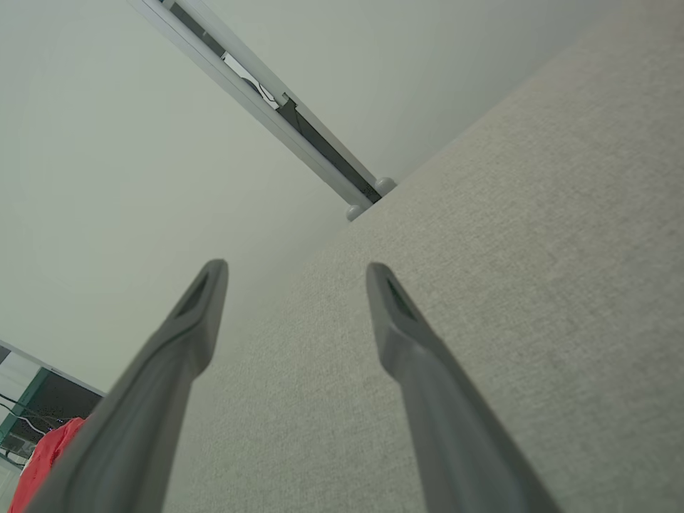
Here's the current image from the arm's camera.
the surface at x=571, y=129 distance from viewpoint: 26.5 cm
estimated depth of the surface at x=540, y=417: 16.0 cm
camera range to the surface at x=5, y=54: 57.0 cm
depth reading for the surface at x=630, y=199: 19.8 cm
